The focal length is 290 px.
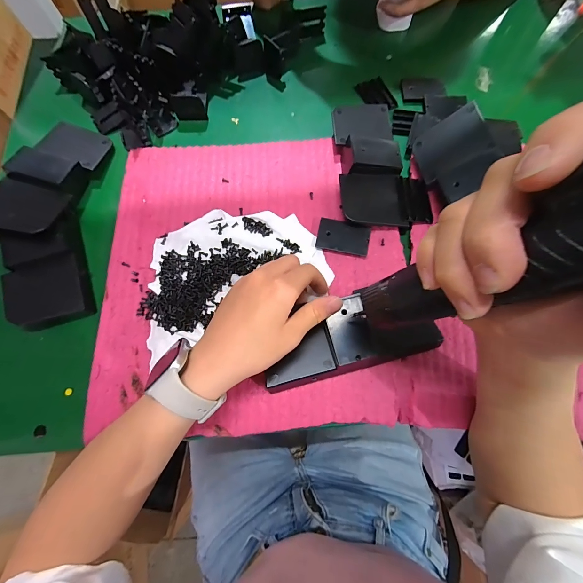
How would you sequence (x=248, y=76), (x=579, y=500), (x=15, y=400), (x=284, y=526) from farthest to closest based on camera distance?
1. (x=248, y=76)
2. (x=284, y=526)
3. (x=15, y=400)
4. (x=579, y=500)

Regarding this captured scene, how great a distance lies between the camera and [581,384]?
267mm

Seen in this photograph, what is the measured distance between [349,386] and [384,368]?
0.039m

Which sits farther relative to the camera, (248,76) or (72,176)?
(248,76)

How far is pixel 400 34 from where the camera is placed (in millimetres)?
428

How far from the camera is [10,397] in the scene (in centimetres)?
30.4

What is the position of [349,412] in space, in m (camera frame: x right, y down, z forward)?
(0.054, 0.113, 0.266)

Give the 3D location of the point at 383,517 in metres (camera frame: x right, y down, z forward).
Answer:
(0.115, 0.283, 0.353)

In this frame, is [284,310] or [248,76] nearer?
[284,310]

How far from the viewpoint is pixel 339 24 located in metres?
0.430

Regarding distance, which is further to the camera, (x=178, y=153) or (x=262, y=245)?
(x=178, y=153)

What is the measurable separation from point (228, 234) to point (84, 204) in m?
0.189

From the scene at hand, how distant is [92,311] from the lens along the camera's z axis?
1.026 ft

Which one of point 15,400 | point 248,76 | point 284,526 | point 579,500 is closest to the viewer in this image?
point 579,500

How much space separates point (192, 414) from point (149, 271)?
0.563 feet

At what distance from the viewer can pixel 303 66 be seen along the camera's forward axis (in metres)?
0.409

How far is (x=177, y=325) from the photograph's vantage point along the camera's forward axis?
292mm

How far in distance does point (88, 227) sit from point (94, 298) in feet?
0.310

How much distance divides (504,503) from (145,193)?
474mm

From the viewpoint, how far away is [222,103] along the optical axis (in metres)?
0.393

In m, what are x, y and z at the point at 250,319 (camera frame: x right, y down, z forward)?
(-0.031, 0.021, 0.219)

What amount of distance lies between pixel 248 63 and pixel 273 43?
0.161ft

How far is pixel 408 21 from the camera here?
1.372 feet
